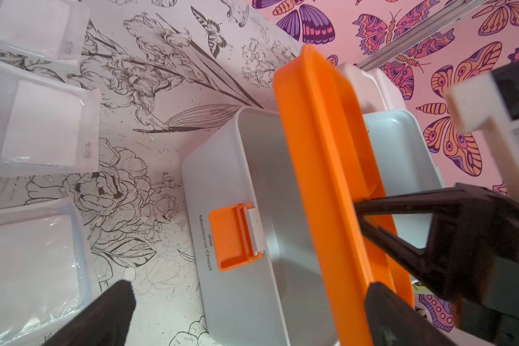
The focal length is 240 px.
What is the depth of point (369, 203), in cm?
19.5
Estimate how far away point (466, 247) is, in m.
0.145
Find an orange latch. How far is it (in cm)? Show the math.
Pixel: (235, 253)
Endpoints: (213, 242), (250, 233)
Apparent size = sqrt((250 - 213)^2 + (242 - 233)^2) = 38 px
Physical size: about 3.2 cm
Depth = focal length * physical size / apparent size = 240 * 3.2 / 38 = 20.2 cm
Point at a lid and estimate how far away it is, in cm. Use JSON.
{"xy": [327, 136], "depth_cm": 13.8}
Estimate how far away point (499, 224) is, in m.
0.139
